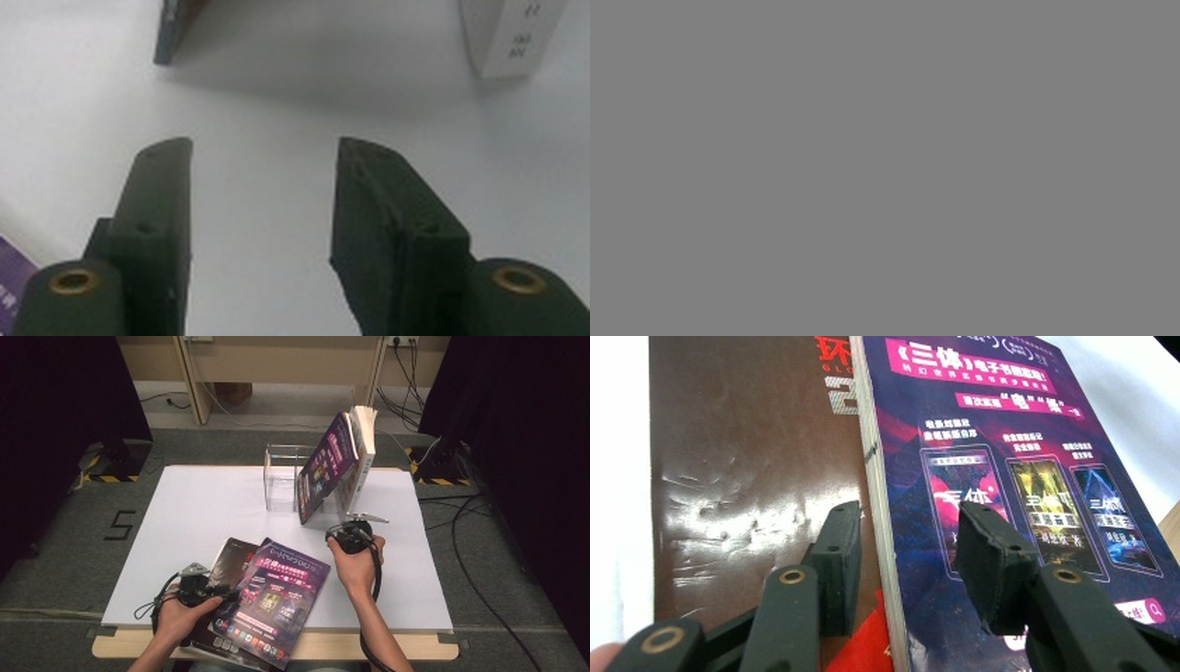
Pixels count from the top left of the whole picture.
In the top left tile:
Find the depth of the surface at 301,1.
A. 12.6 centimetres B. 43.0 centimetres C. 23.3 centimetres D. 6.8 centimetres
C
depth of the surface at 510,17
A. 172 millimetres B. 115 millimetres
A
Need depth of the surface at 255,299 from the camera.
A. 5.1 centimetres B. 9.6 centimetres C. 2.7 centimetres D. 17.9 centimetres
D
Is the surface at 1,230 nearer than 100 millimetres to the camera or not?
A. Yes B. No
B
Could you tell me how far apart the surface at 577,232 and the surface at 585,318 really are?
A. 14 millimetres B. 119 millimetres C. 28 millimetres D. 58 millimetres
B
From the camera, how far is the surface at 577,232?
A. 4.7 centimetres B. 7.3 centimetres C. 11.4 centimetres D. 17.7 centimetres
D
